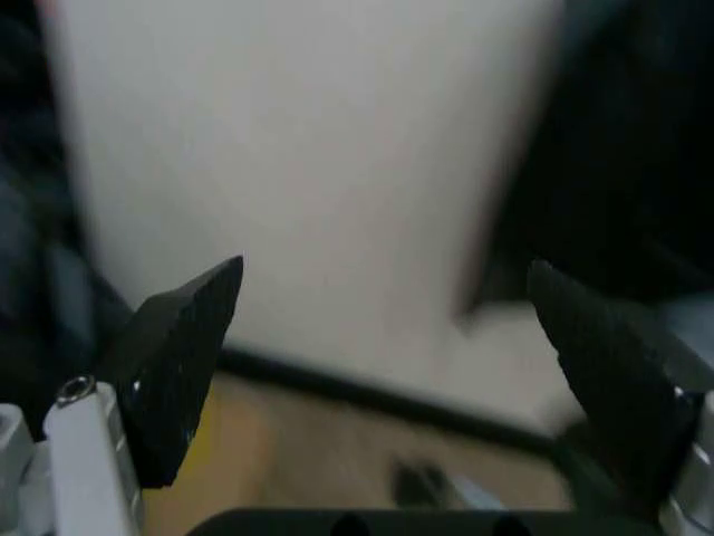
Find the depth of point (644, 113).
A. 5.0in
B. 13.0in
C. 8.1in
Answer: B
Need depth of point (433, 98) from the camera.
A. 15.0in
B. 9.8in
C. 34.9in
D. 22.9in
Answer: A
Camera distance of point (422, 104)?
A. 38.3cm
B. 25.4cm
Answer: A
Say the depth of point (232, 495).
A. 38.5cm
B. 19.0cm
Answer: A
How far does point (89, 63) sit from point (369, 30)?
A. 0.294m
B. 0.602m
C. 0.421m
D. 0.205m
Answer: A
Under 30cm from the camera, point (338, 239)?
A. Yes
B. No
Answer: B
